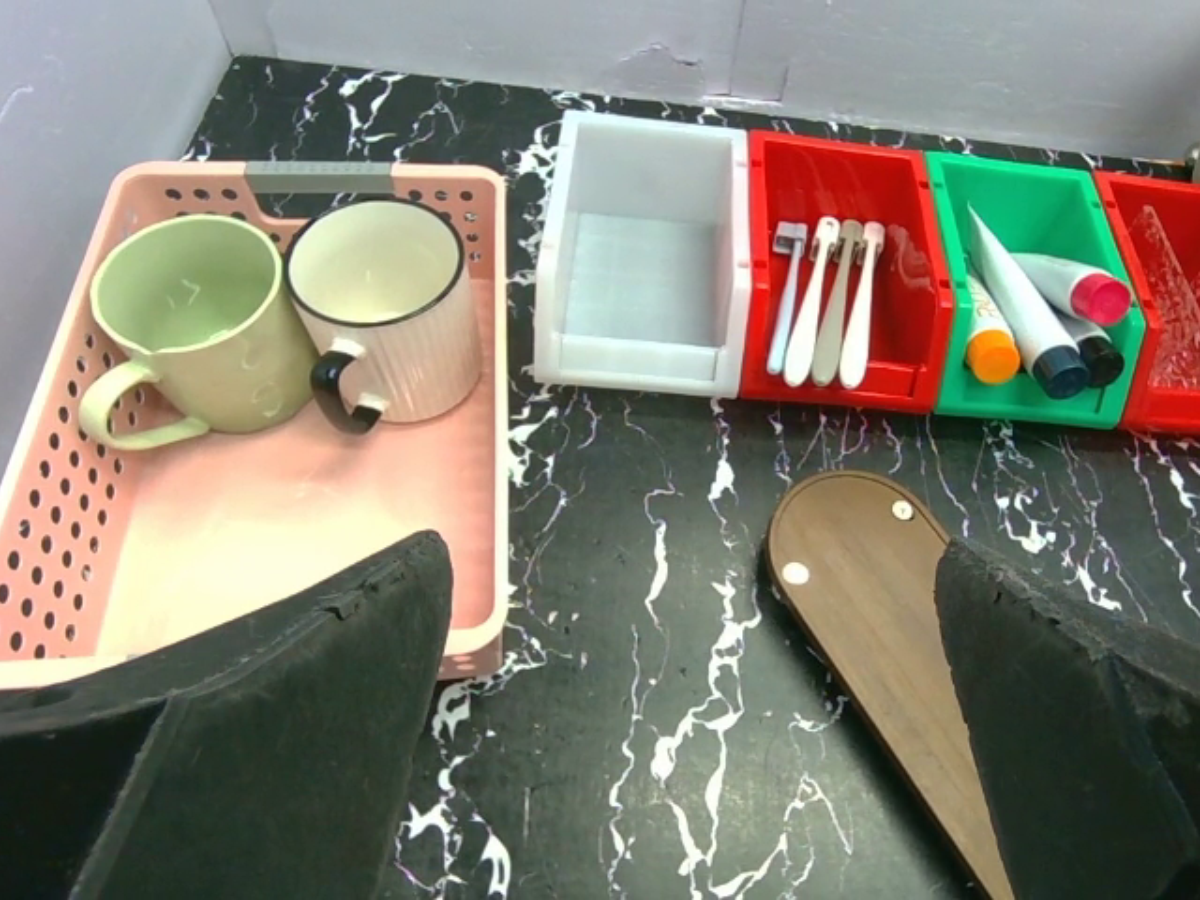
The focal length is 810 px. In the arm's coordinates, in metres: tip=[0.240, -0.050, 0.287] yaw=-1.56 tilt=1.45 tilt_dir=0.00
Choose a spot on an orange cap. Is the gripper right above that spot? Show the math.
Orange cap: pixel (992, 351)
Going straight down, the gripper lands at: (624, 812)
Gap right in the picture ≈ 0.195 m
Gap up in the picture ≈ 0.239 m
Picture right, in the arm's axes = (cos(yaw), sin(yaw)) = (cos(-1.56), sin(-1.56)) = (0.011, -1.000)
Picture up, in the arm's axes = (-sin(yaw), cos(yaw)) = (1.000, 0.011)
Move = gap right × picture right + gap up × picture up = 0.195 × (0.011, -1.000) + 0.239 × (1.000, 0.011) = (0.241, -0.192) m
New position = tip + move = (0.240, -0.050) + (0.241, -0.192) = (0.481, -0.242) m
Length of the move = √(0.241² + (-0.192)²) = 0.308 m
Lined up (within 0.02 m)? 0.308 ≥ 0.02, so no
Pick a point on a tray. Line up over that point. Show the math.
Tray: pixel (154, 542)
Going straight down, the gripper lands at: (624, 812)
Gap right in the picture ≈ -0.249 m
Gap up in the picture ≈ 0.122 m
Picture right, in the arm's axes = (cos(yaw), sin(yaw)) = (cos(-1.56), sin(-1.56)) = (0.011, -1.000)
Picture up, in the arm's axes = (-sin(yaw), cos(yaw)) = (1.000, 0.011)
Move = gap right × picture right + gap up × picture up = -0.249 × (0.011, -1.000) + 0.122 × (1.000, 0.011) = (0.119, 0.250) m
New position = tip + move = (0.240, -0.050) + (0.119, 0.250) = (0.359, 0.200) m
Length of the move = √(0.119² + 0.250²) = 0.277 m
Lined up before the move (within 0.02 m)? 0.277 ≥ 0.02, so no
